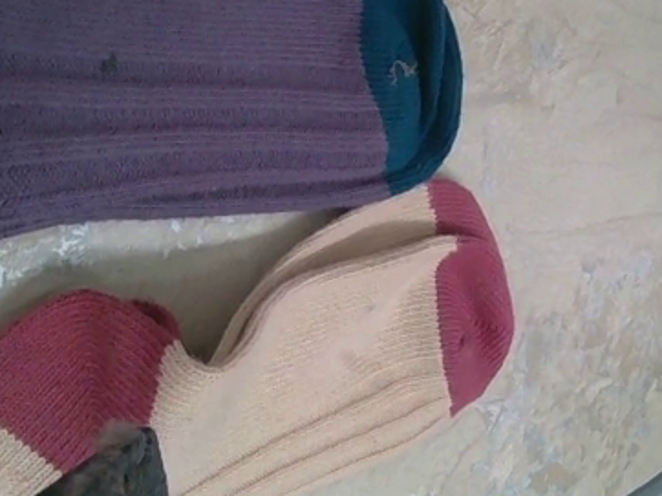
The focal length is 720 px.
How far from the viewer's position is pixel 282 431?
9.20 inches

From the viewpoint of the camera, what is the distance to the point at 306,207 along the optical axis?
217 millimetres

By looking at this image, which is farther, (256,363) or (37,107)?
(256,363)

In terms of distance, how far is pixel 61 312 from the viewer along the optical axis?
18.2cm

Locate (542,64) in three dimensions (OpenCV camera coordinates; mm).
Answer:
(84, -72, 273)

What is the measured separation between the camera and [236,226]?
0.700 ft

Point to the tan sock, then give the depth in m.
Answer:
[326,346], 0.231 m

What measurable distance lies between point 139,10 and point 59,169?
0.043 metres

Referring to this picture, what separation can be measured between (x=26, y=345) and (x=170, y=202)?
0.157 ft

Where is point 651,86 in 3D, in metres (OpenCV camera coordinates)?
(0.150, -0.075, 0.317)

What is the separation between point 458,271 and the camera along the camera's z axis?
0.805 feet

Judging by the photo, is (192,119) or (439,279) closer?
(192,119)

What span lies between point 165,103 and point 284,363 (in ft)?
0.290

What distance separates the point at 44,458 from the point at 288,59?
12.0 centimetres

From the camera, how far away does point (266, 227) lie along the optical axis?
0.218m

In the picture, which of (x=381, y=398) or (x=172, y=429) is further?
(x=381, y=398)

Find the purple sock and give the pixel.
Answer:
(106, 52)

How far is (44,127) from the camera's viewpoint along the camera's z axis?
0.546ft

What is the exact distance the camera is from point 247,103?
194mm
